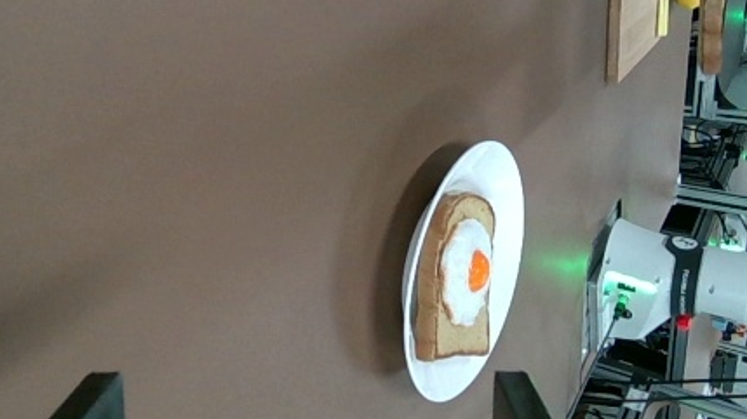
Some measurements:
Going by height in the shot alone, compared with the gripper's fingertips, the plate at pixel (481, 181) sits higher.
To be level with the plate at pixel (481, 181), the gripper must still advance 16.9 in.
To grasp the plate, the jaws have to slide right.
